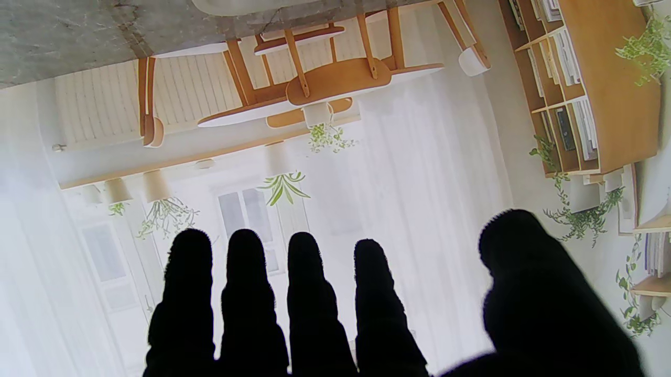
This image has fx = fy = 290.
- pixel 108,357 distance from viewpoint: 47.4 centimetres.
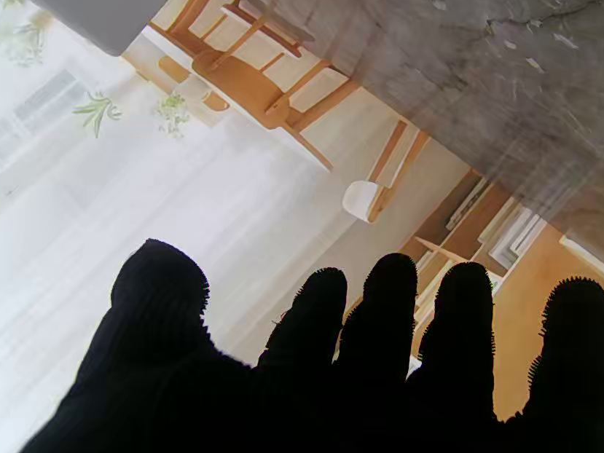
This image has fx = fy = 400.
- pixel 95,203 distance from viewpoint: 53.2 centimetres.
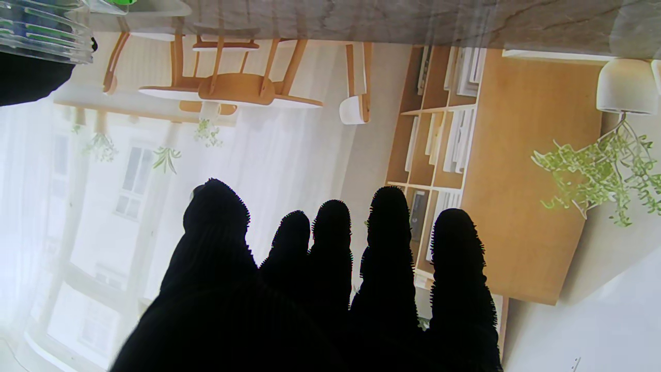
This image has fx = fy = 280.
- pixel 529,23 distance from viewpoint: 32.7 centimetres.
